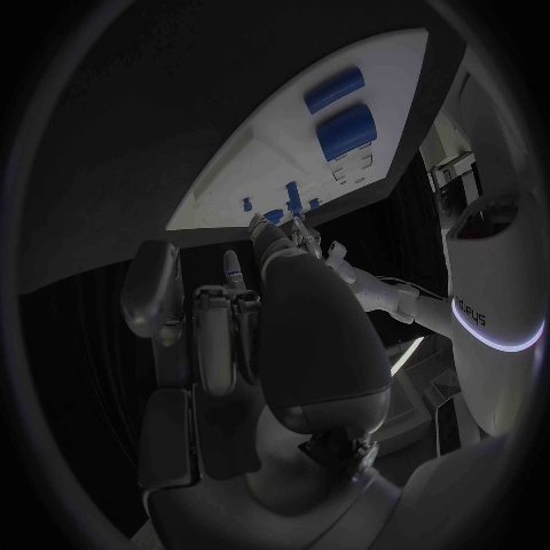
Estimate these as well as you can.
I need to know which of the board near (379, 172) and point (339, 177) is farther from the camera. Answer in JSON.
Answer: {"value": "board near (379, 172)"}
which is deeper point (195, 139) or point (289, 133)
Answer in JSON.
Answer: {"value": "point (289, 133)"}
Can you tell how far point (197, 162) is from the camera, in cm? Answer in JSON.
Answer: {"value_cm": 14.7}
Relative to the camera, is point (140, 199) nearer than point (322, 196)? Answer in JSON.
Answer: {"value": true}
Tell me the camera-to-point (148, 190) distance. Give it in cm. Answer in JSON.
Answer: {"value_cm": 14.6}
